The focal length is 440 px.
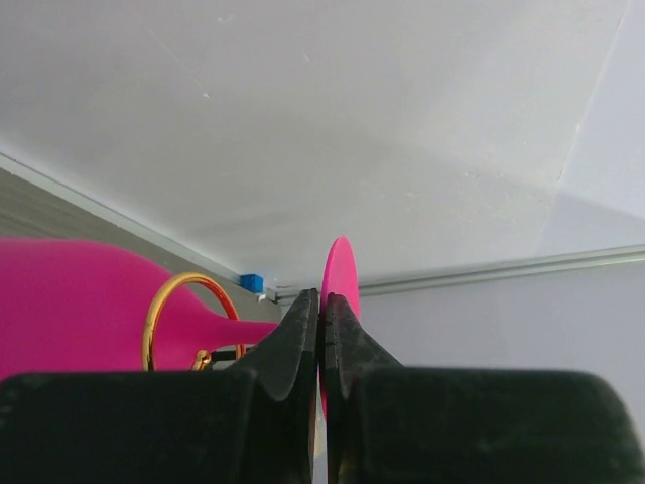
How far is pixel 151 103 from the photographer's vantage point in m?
0.401

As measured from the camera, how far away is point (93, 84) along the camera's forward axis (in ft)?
1.224

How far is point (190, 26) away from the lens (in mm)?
326

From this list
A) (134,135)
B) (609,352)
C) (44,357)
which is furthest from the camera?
(609,352)

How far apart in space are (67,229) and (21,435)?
0.550 meters

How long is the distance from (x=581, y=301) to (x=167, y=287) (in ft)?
3.066

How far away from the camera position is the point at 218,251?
2.527 ft

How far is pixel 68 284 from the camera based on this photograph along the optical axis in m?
0.164

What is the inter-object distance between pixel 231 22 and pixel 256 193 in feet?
0.889

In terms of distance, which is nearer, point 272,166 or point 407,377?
point 407,377

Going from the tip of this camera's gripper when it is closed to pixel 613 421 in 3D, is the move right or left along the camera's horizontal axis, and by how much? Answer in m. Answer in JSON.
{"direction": "right", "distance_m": 0.023}

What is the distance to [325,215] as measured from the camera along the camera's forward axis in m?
0.652

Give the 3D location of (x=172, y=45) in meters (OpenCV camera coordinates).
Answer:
(-0.118, -0.154, 0.342)

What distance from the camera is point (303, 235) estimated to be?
0.720 metres

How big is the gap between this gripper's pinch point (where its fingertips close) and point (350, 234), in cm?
58.3

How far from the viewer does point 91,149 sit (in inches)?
18.24

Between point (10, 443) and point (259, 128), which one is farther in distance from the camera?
point (259, 128)

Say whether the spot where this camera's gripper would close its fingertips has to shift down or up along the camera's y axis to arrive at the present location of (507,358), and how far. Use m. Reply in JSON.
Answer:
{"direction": "down", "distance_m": 0.223}

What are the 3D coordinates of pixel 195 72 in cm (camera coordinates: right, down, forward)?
(-10.8, -14.4, 36.9)

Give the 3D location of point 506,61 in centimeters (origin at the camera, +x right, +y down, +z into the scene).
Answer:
(16.2, -15.9, 38.0)

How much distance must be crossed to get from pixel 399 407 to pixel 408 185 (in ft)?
1.860

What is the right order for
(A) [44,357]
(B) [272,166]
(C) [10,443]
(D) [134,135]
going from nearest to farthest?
1. (C) [10,443]
2. (A) [44,357]
3. (D) [134,135]
4. (B) [272,166]

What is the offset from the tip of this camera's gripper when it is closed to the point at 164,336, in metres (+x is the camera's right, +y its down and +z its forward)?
(-0.059, 0.018, 0.018)

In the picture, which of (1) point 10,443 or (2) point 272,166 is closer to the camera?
(1) point 10,443

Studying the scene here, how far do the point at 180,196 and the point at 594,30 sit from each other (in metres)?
0.479

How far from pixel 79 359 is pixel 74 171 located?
419 mm

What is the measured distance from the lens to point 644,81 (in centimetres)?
41.6
